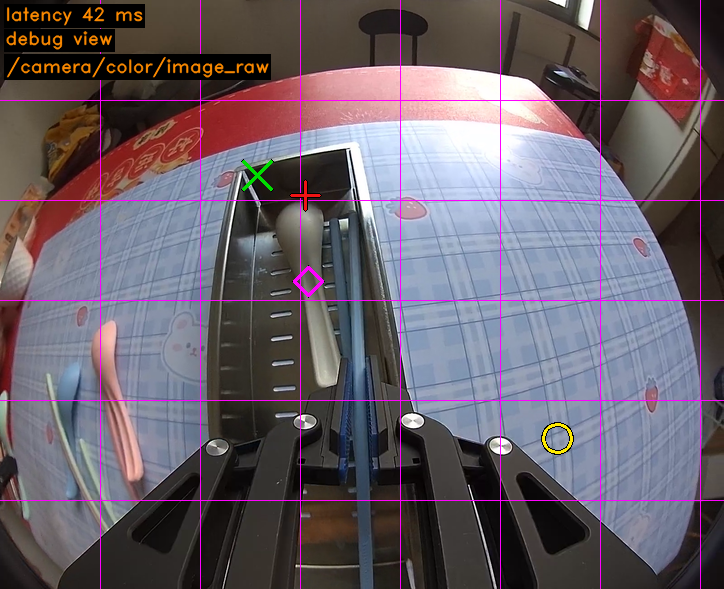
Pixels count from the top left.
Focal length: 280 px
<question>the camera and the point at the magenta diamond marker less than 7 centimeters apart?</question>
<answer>Nope</answer>
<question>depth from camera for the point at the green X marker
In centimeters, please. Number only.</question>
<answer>18.9</answer>
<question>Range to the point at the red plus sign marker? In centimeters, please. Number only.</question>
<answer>21.1</answer>
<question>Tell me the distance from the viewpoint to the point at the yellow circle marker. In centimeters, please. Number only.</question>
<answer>12.9</answer>
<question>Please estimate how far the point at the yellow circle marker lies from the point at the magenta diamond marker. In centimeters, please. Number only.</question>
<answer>19.3</answer>
